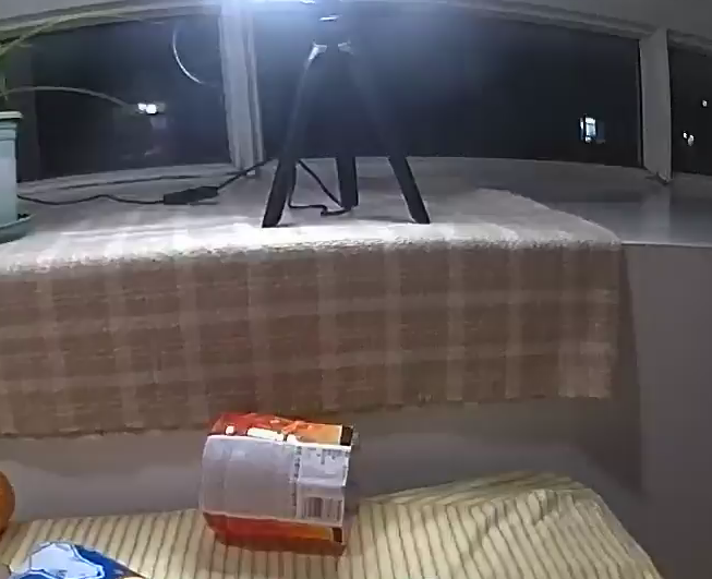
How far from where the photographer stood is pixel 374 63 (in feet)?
4.04

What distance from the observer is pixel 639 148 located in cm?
140.8

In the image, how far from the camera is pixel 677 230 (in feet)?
2.05

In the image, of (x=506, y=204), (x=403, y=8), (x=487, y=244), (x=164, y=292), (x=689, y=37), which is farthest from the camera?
(x=689, y=37)

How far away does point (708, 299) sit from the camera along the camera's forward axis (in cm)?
55.5

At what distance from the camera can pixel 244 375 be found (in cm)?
47.2

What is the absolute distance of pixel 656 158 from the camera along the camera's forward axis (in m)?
1.38

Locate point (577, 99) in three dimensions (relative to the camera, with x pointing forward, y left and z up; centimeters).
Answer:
(135.0, -48.8, 41.1)

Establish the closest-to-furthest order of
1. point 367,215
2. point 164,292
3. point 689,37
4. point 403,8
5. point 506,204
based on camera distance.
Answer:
1. point 164,292
2. point 367,215
3. point 506,204
4. point 403,8
5. point 689,37

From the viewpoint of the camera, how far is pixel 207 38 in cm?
114.7

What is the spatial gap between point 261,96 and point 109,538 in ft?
3.01

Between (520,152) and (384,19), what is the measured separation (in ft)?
1.23

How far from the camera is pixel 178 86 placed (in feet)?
3.81

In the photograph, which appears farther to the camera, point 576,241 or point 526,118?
point 526,118

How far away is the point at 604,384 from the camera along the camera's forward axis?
0.52 m

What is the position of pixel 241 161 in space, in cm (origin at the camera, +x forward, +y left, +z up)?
(119.1, 19.8, 23.3)

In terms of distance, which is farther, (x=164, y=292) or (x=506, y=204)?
(x=506, y=204)

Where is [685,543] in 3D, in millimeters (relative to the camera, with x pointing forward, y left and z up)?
(637, -378, -248)

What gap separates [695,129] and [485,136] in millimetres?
551

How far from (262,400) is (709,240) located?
437 millimetres

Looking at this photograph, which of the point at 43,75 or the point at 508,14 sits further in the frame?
the point at 508,14

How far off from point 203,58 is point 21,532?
0.95m

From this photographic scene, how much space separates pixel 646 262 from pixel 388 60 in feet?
2.73
